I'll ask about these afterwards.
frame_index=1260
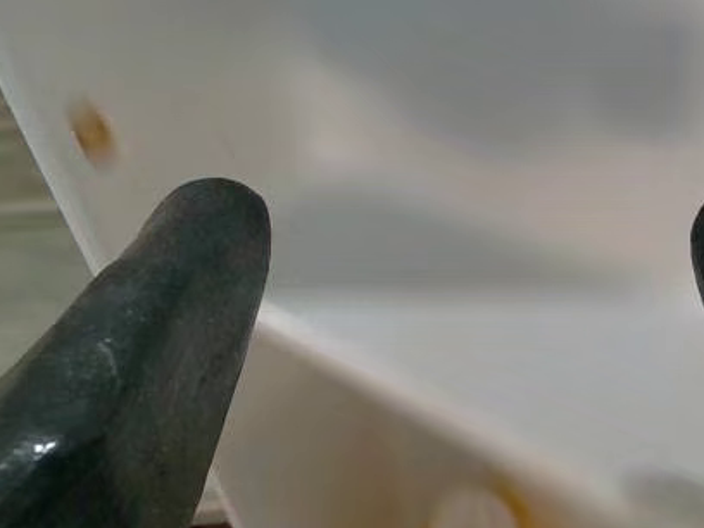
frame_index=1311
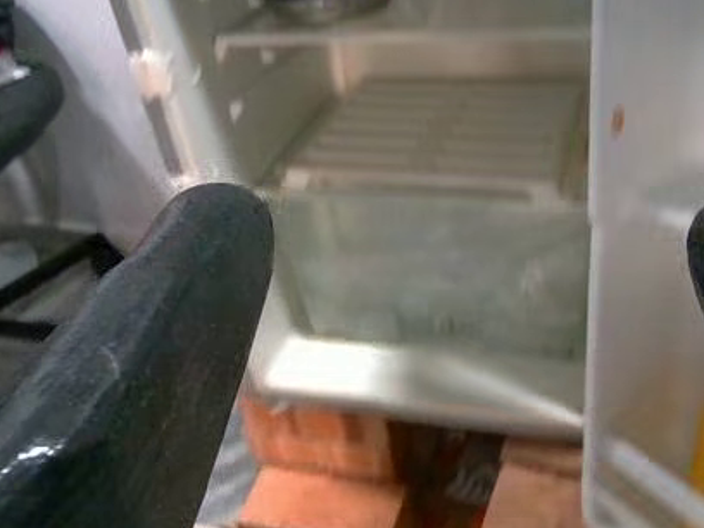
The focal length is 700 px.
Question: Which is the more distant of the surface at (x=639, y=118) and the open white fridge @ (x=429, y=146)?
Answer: the open white fridge @ (x=429, y=146)

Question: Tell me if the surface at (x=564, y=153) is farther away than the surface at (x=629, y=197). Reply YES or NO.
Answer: YES

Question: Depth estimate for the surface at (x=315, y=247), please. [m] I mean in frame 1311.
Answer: 0.815 m

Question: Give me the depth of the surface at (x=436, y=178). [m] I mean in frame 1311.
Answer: 0.718 m

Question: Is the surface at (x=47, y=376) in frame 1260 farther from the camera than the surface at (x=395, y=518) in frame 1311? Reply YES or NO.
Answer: NO

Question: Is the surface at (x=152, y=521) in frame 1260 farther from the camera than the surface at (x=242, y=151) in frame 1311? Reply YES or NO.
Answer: NO

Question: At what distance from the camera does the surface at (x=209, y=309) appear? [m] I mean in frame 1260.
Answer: 0.080 m

